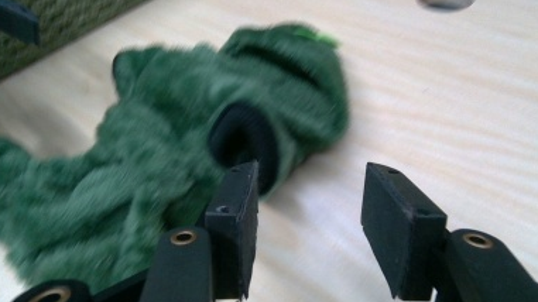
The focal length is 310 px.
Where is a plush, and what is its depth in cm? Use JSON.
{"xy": [232, 105], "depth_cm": 13.6}
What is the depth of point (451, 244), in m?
0.067
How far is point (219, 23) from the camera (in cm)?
31.6
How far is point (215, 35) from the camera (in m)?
0.303
